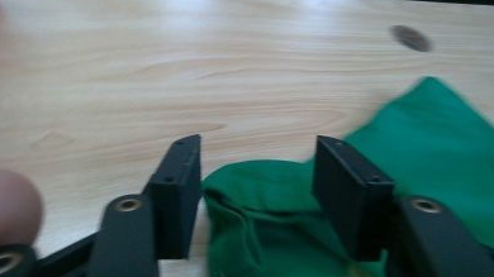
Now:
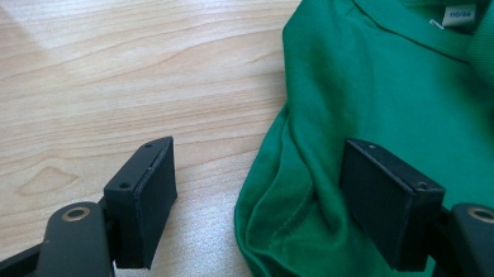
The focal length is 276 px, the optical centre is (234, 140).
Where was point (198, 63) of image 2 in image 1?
[163, 76]
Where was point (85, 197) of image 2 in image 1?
[79, 154]
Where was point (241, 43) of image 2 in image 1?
[194, 65]
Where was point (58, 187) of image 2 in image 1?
[60, 146]
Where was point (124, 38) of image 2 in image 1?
[110, 52]
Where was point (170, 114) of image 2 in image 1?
[141, 107]
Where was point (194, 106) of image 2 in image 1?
[158, 103]
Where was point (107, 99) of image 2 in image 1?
[96, 93]
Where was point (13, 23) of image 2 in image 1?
[22, 31]
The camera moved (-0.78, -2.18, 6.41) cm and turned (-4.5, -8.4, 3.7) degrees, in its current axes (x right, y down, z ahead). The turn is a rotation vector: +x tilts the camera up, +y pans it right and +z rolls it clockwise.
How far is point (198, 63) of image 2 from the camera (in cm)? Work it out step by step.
In image 1: (163, 76)
Lens distortion: small
Without the rotation = (163, 76) rotated by (4.5, 8.4, -3.7) degrees = (199, 58)
Parallax in y = 58 - 63 = -5 px, too small to triangulate
Depth by eye ≈ 14.3 cm
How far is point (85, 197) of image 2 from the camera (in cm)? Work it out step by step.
In image 1: (79, 154)
Lens distortion: small
Without the rotation = (79, 154) rotated by (4.5, 8.4, -3.7) degrees = (129, 140)
Parallax in y = 140 - 197 = -57 px
Pixels from centre = 140 - 140 = 0 px
Depth = (focal length · move down - pixels from centre · move ahead) / parallax = (276 · (-2.18) - 0 · 6.41) / (-57) = (-601.68 - 0) / (-57) = -601.68 / (-57) = 10.6 cm
